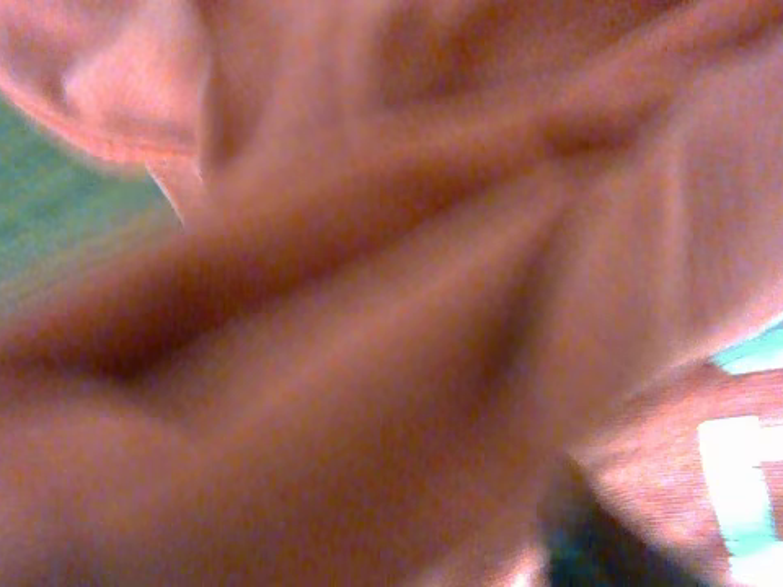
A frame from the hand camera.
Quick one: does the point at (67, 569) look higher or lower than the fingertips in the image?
lower

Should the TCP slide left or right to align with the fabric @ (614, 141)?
right

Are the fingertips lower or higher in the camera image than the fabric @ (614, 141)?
lower

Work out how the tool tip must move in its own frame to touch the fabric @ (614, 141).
right: 4.5 cm; up: 5.4 cm; forward: 3.2 cm

